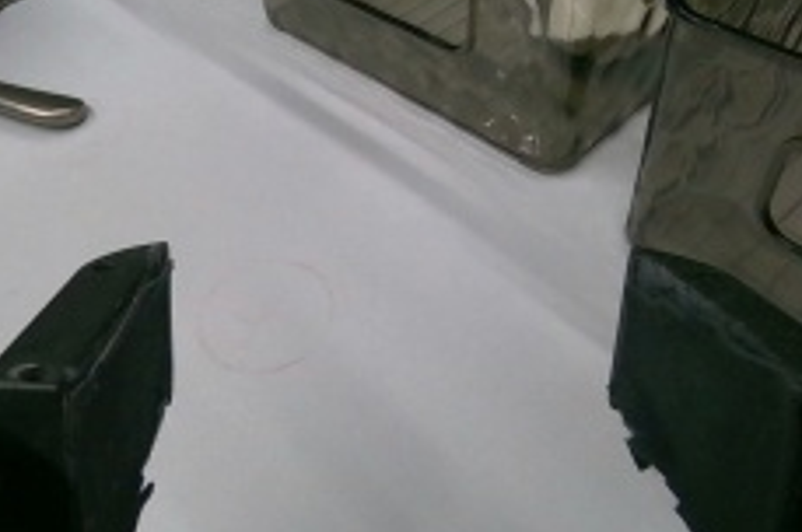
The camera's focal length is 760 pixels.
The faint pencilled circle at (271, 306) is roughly 0.038 m across.
